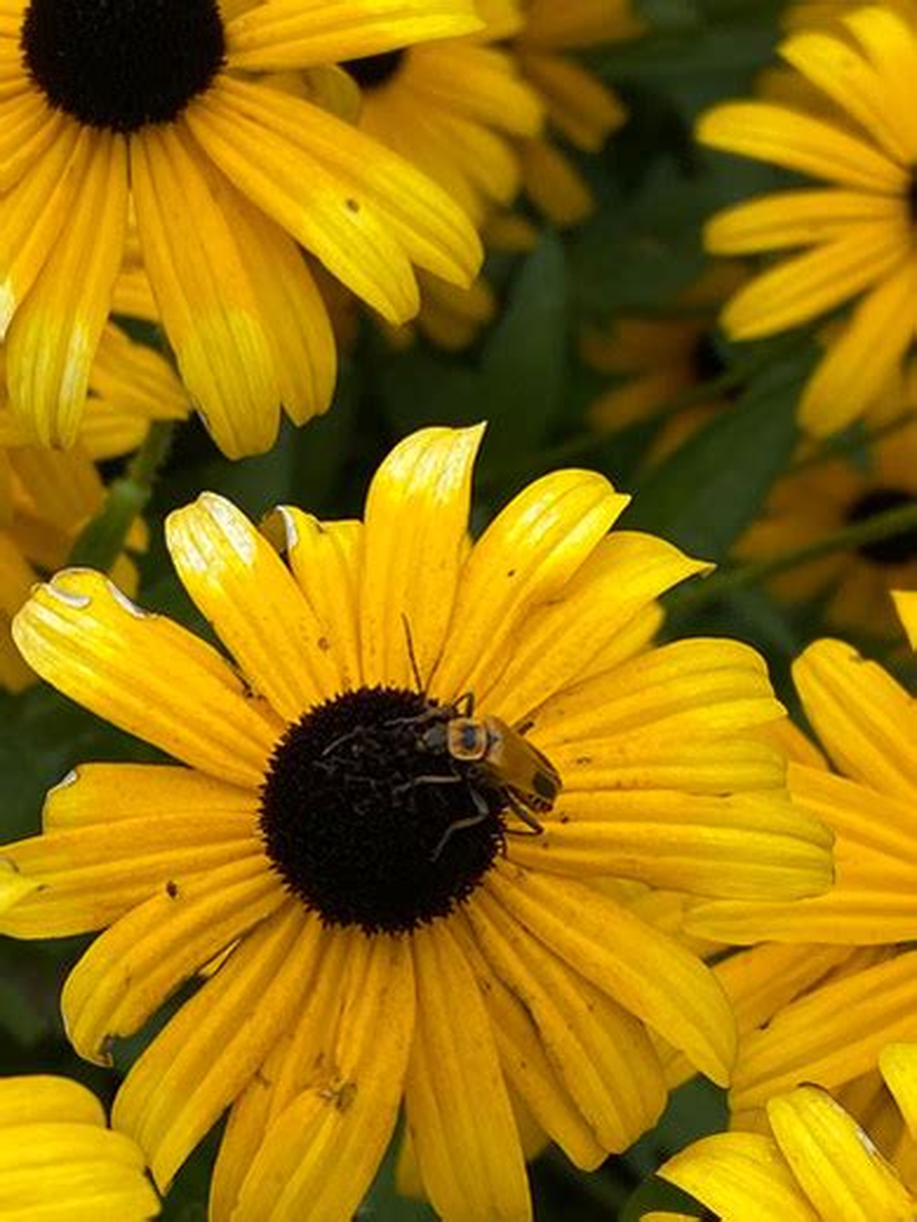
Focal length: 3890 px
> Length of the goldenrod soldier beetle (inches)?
0.7 inches
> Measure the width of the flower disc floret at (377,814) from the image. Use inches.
0.7 inches
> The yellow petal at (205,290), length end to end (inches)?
1.1 inches
